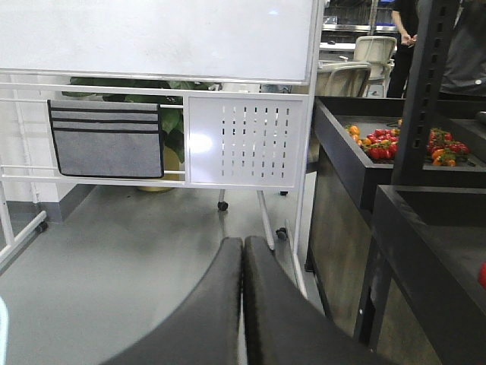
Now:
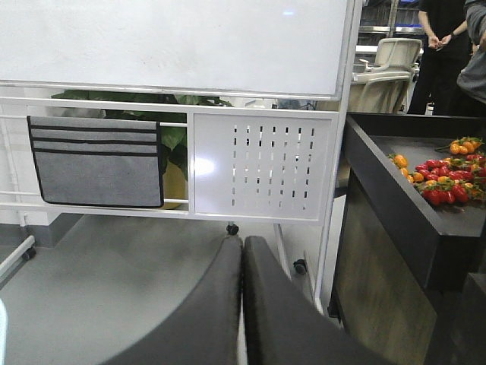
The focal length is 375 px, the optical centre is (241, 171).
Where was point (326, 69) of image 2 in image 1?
[297, 59]
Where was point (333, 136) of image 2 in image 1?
[304, 114]
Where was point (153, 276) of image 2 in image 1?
[153, 243]
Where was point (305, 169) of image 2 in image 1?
[282, 143]
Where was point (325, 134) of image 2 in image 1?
[297, 114]
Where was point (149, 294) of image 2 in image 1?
[151, 257]
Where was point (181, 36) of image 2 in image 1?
[178, 32]
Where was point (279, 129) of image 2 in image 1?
[260, 109]
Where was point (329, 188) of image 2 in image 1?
[303, 160]
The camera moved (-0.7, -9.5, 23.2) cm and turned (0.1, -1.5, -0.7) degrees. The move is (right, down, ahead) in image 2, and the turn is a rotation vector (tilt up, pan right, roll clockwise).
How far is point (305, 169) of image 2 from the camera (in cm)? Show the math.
In image 1: (282, 143)
Lens distortion: small
Corrected for the turn = (282, 143) rotated by (-0.1, 1.5, 0.7) degrees = (292, 144)
Disparity in y = 144 - 169 = -25 px
Pixels from centre = 144 - 171 = -27 px
Depth = (focal length · move down - pixels from centre · move ahead) / disparity = (375 · (-9.5) - (-27) · 23.2) / (-25) = (-3562.5 - (-626.4)) / (-25) = -2936.1 / (-25) = 117.4 cm
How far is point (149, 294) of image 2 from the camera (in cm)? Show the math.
In image 1: (151, 257)
Lens distortion: small
Corrected for the turn = (151, 257) rotated by (-0.1, 1.5, 0.7) degrees = (160, 256)
Disparity in y = 256 - 294 = -38 px
Pixels from centre = 256 - 171 = 85 px
Depth = (focal length · move down - pixels from centre · move ahead) / disparity = (375 · (-9.5) - 85 · 23.2) / (-38) = (-3562.5 - 1972) / (-38) = -5534.5 / (-38) = 145.6 cm
